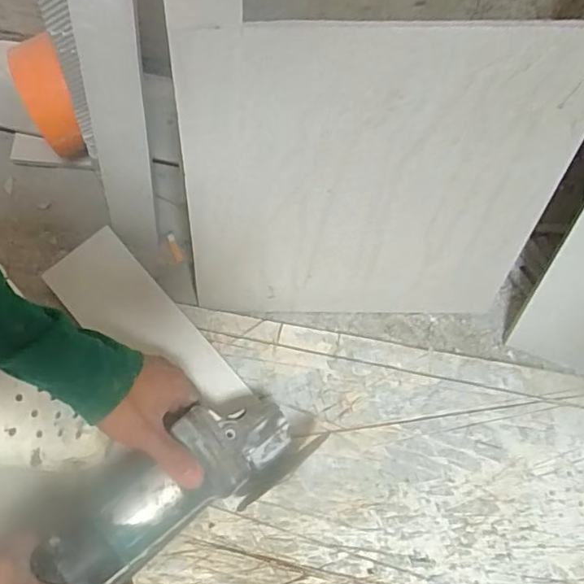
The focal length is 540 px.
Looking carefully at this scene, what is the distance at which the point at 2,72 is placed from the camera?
0.577m

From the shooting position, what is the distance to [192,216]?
0.462 metres

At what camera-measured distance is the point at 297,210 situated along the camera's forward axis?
0.464 meters

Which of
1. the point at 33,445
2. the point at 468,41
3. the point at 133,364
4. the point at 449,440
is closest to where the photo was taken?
the point at 468,41

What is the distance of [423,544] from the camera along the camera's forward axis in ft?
1.595

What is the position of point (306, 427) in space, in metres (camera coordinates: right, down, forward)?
(0.013, 0.130, 0.515)

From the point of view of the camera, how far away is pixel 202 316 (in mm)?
539

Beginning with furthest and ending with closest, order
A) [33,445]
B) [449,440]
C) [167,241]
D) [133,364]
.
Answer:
[167,241], [449,440], [33,445], [133,364]

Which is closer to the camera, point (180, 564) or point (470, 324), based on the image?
point (180, 564)

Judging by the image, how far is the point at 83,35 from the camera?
37.9 centimetres

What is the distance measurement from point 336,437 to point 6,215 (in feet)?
1.399

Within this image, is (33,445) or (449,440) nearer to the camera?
(33,445)

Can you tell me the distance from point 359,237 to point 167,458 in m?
0.250

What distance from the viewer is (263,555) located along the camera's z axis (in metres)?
0.477

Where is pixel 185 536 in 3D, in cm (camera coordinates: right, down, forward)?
(-9.7, 22.3, 47.7)

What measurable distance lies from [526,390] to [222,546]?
0.321 meters

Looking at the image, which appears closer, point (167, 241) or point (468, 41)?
point (468, 41)

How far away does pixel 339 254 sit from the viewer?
19.98 inches

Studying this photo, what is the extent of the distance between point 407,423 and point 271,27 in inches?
14.16

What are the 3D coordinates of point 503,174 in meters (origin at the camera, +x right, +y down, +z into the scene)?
(0.165, -0.092, 0.449)

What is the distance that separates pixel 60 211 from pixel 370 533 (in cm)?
45.6

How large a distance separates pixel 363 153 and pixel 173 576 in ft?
1.304

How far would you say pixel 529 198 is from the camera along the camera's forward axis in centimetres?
47.1
